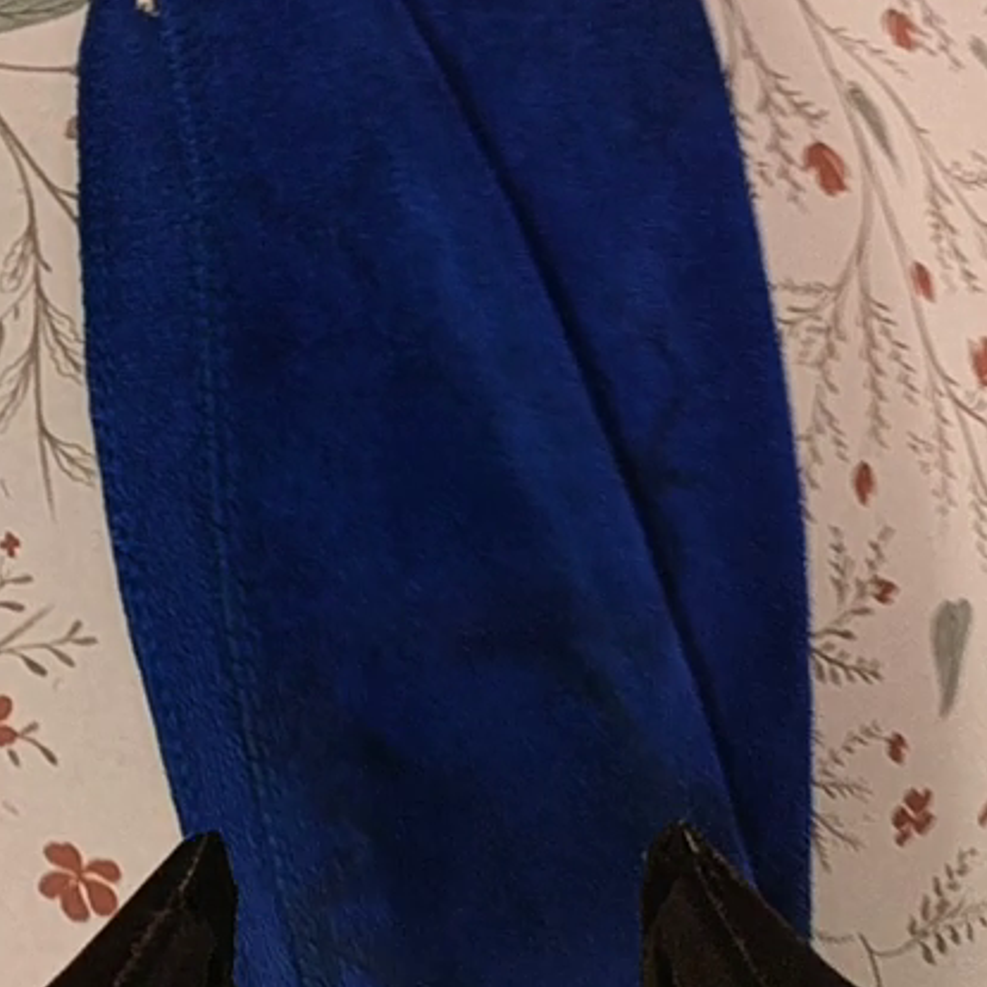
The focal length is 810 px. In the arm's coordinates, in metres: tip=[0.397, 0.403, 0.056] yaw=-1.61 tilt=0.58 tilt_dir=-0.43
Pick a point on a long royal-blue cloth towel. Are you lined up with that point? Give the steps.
Long royal-blue cloth towel: at (437, 377)
Where the gripper would land: (375, 768)
Offset right in the image: about 0.013 m
Offset up in the image: about 0.071 m
Image right, in the arm's axes = (cos(yaw), sin(yaw)) = (cos(-1.61), sin(-1.61)) = (-0.039, -0.999)
Image up, in the arm's axes = (-sin(yaw), cos(yaw)) = (0.999, -0.039)
Move = offset right * image right + offset up * image up = 0.013 * (-0.039, -0.999) + 0.071 * (0.999, -0.039) = (0.070, -0.016) m
New position = tip + move = (0.397, 0.403) + (0.070, -0.016) = (0.467, 0.387) m
Distance to move = sqrt(0.070^2 + (-0.016)^2) = 0.072 m
Lined up (within 0.02 m)? 0.072 >= 0.02, so no
